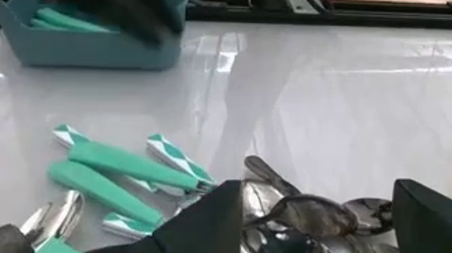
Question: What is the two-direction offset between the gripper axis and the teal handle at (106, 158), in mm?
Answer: 145 mm left, 96 mm down

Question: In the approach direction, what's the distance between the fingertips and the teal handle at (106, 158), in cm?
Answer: 22 cm

